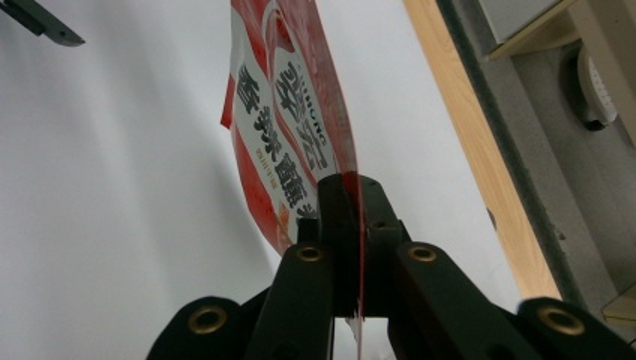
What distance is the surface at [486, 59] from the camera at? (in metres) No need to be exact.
1.41 metres.
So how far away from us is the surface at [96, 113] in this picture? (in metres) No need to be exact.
0.29 metres.
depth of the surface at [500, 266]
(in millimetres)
402 millimetres.
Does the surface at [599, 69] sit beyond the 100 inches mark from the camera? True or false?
False.
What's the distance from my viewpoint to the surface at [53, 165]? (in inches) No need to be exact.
11 inches.
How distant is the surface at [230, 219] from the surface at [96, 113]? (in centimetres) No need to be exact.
15 centimetres.
